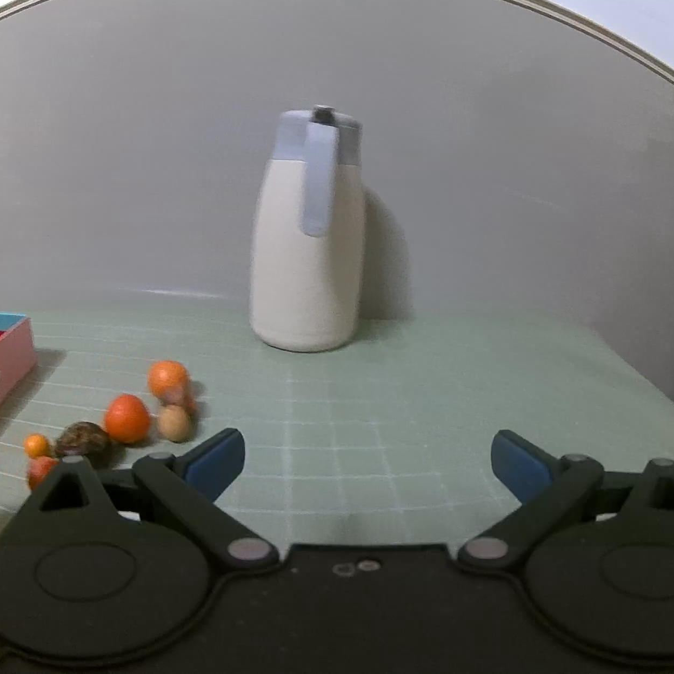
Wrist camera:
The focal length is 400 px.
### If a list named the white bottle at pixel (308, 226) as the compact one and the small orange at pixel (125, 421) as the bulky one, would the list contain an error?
Yes

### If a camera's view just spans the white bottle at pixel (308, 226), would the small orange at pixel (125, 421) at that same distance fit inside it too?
Yes

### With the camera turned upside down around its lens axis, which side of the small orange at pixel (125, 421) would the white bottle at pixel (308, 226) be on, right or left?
Left

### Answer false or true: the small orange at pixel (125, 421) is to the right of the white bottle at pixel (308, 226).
False

